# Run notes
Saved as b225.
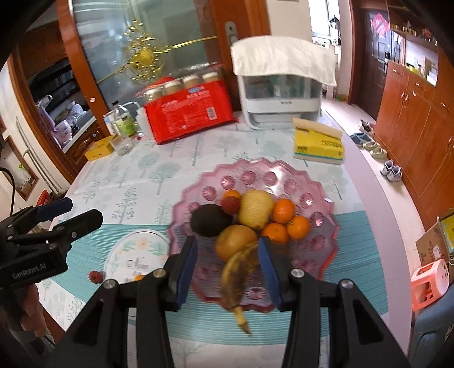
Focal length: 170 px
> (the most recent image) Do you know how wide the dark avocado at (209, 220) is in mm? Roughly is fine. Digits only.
60
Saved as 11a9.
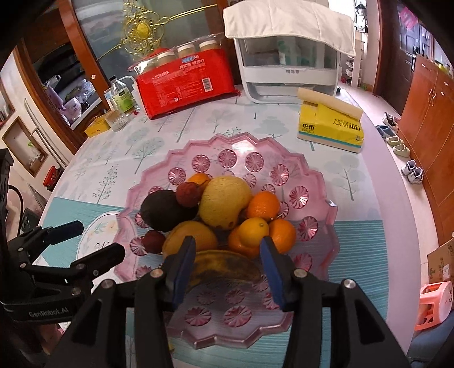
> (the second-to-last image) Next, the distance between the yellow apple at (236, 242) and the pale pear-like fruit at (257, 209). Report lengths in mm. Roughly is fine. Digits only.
67
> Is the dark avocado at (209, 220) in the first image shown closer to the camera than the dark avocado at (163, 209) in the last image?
No.
